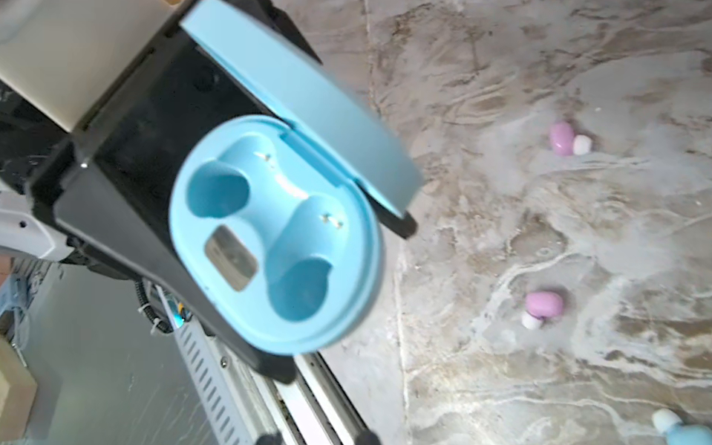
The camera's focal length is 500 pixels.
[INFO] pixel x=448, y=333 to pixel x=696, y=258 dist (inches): 6.0
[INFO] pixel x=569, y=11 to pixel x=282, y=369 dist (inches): 12.7
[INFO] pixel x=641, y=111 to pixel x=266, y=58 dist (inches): 11.8
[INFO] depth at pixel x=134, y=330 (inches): 23.6
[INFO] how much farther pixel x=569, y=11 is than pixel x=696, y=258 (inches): 2.4
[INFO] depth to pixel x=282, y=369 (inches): 5.2
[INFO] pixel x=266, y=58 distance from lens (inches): 3.2
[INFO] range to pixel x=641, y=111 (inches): 12.3
